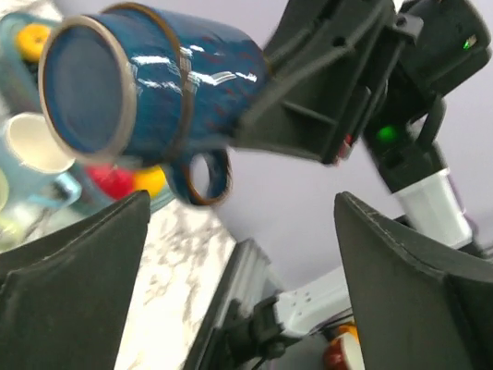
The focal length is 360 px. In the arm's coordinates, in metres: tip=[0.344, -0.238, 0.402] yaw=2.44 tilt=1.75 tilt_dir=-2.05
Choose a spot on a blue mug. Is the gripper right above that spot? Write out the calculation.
Blue mug: pixel (146, 87)
Spot straight below the gripper: left of the image
Gap right in the image ≈ -0.058 m, after correcting for the viewing angle (in raw pixels, the point is right of the landing spot)
Gap up in the image ≈ -0.004 m
Image right, in the arm's axes = (cos(yaw), sin(yaw)) = (cos(2.44), sin(2.44)) = (-0.764, 0.645)
Image up, in the arm's axes = (-sin(yaw), cos(yaw)) = (-0.645, -0.764)
Move = gap right × image right + gap up × image up = -0.058 × (-0.764, 0.645) + (-0.004) × (-0.645, -0.764) = (0.047, -0.034) m
Target = tip + move = (0.344, -0.238) + (0.047, -0.034) = (0.391, -0.272) m
Distance to move = √(0.047² + (-0.034)²) = 0.058 m
Lined up (within 0.02 m)? 0.058 ≥ 0.02, so no
